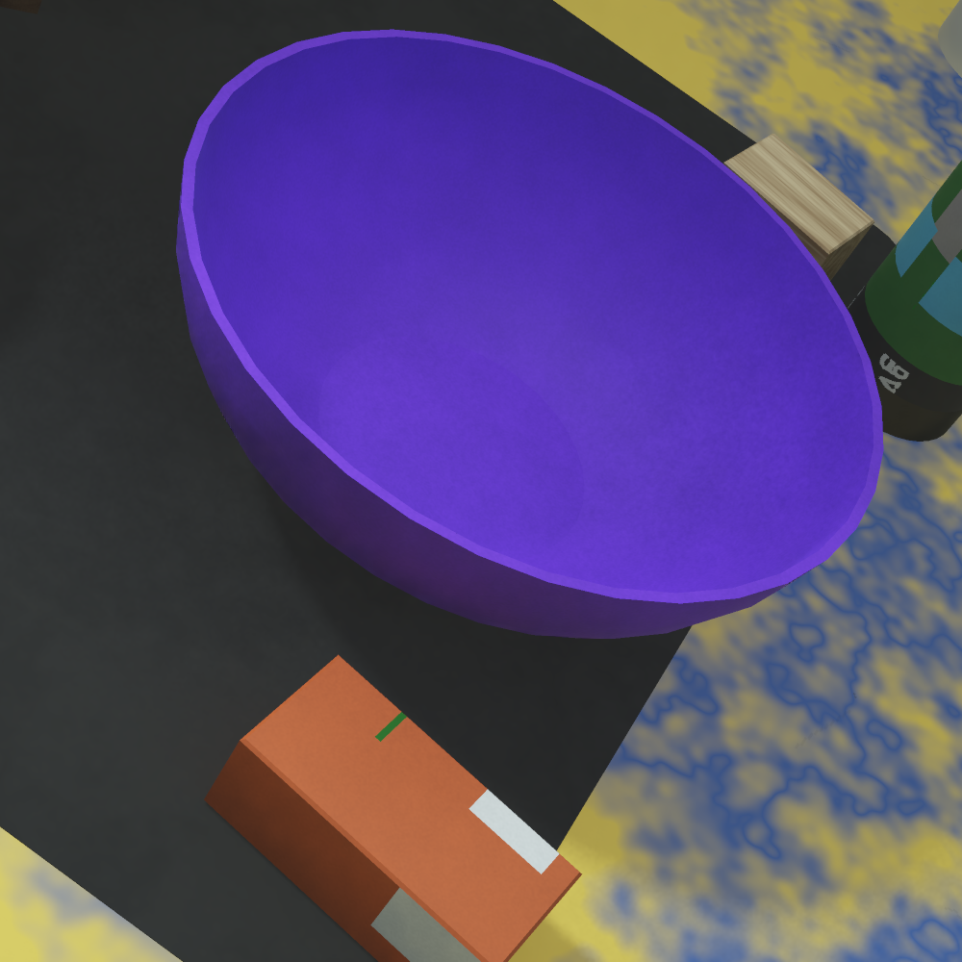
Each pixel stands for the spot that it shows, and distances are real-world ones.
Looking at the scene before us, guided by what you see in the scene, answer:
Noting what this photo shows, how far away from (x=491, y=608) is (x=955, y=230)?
225 millimetres

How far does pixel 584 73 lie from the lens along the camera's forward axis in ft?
2.381

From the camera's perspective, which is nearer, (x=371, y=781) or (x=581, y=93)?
(x=371, y=781)

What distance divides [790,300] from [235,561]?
0.598 ft

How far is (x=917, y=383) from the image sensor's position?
648 millimetres

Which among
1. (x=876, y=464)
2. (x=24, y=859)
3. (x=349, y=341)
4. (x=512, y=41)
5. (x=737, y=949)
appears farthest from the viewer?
(x=512, y=41)

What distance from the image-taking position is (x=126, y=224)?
0.579 m

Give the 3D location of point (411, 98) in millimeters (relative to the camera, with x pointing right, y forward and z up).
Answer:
(-20, 587, 109)

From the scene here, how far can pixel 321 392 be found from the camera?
56.2 centimetres

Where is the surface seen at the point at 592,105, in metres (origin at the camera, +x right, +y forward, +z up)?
(0.032, 0.600, 0.110)

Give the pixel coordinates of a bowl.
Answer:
(518, 338)

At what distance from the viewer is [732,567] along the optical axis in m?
0.544

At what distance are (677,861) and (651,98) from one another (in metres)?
0.319

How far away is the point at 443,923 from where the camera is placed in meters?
0.441

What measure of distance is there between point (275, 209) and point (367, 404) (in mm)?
60

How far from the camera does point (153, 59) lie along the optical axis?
631 mm

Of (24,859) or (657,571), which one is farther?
(657,571)

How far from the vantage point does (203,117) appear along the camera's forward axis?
0.515 metres
